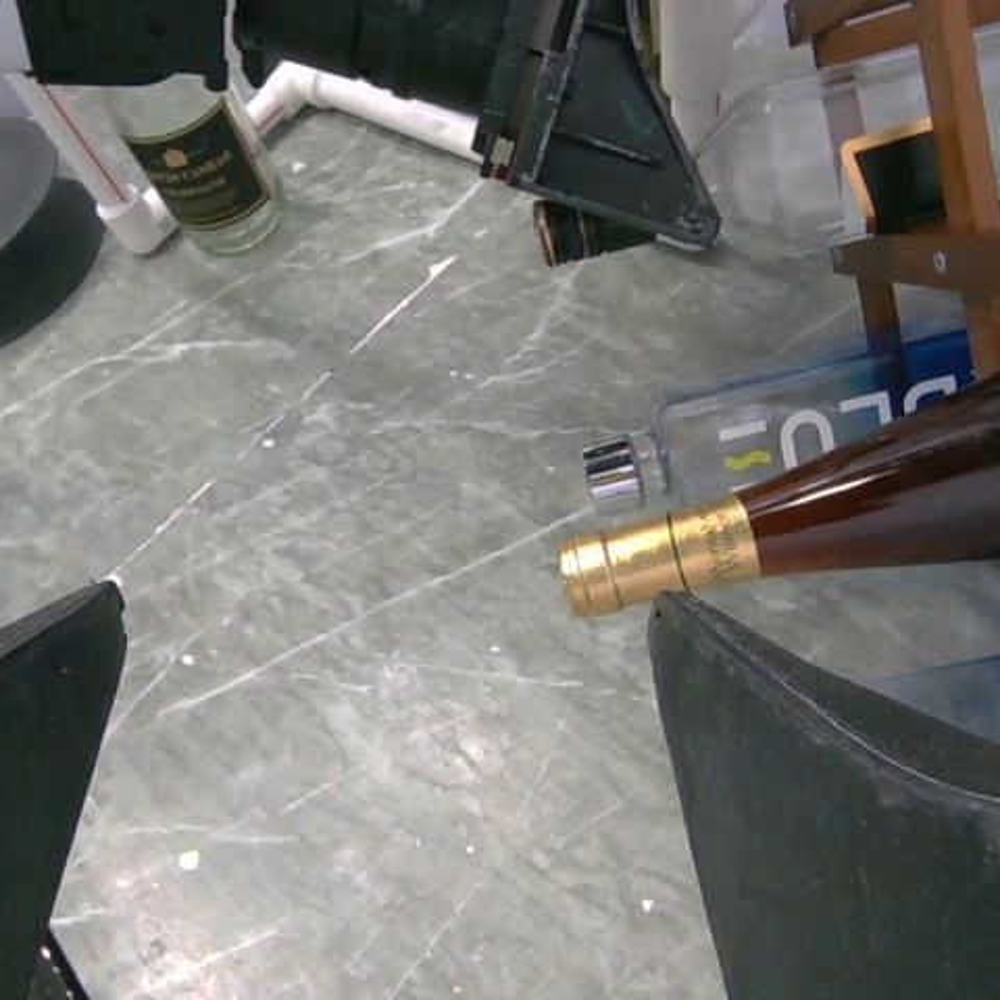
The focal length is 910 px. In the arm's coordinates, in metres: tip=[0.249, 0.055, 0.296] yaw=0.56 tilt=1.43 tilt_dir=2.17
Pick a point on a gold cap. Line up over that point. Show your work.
Gold cap: at (684, 551)
Going straight down, the gripper lands at: (587, 884)
Gap right in the image ≈ 0.056 m
Gap up in the image ≈ 0.077 m
Image right, in the arm's axes = (cos(yaw), sin(yaw)) = (cos(0.56), sin(0.56)) = (0.847, 0.531)
Image up, in the arm's axes = (-sin(yaw), cos(yaw)) = (-0.531, 0.847)
Move = gap right × image right + gap up × image up = 0.056 × (0.847, 0.531) + 0.077 × (-0.531, 0.847) = (0.007, 0.095) m
Goal = tip + move = (0.249, 0.055) + (0.007, 0.095) = (0.256, 0.150) m
Distance to move = √(0.007² + 0.095²) = 0.095 m
Already lined up (within 0.02 m)? 0.095 ≥ 0.02, so no
